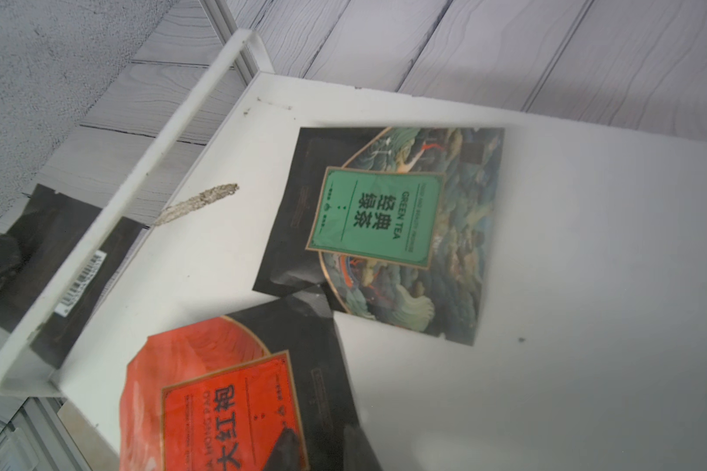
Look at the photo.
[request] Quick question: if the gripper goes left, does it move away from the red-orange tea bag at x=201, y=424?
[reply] Nope
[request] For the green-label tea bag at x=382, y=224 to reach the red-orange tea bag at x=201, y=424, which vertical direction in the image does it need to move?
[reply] down
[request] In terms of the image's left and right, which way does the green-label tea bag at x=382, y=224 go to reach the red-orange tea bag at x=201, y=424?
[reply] left
